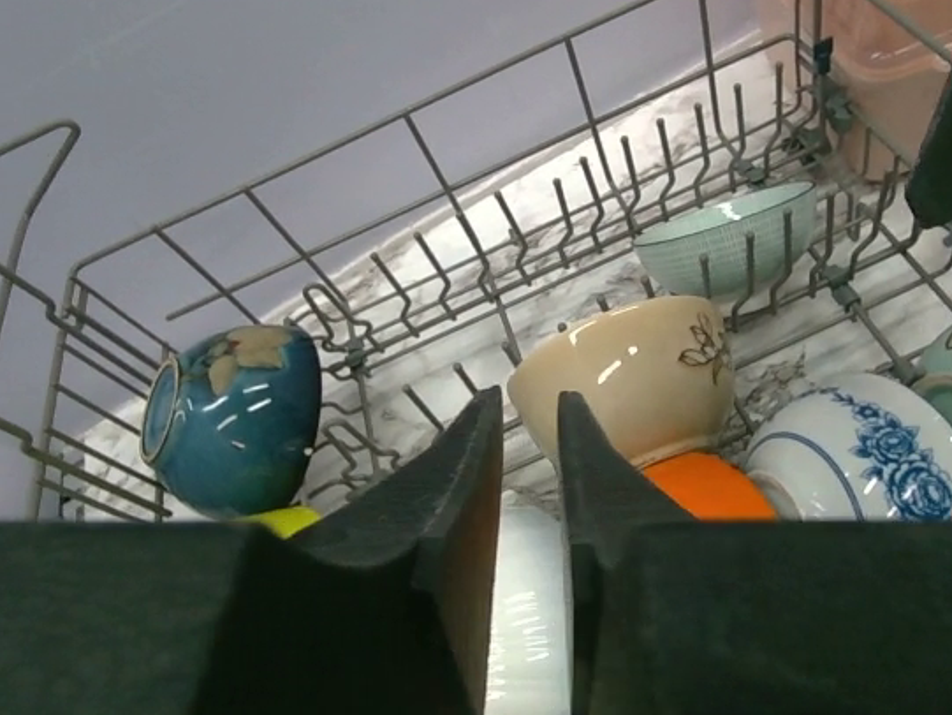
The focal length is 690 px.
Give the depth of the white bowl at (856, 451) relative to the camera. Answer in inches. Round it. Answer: 10 in
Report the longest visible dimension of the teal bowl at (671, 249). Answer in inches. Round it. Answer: 4 in
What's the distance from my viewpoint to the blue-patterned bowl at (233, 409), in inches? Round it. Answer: 15 in
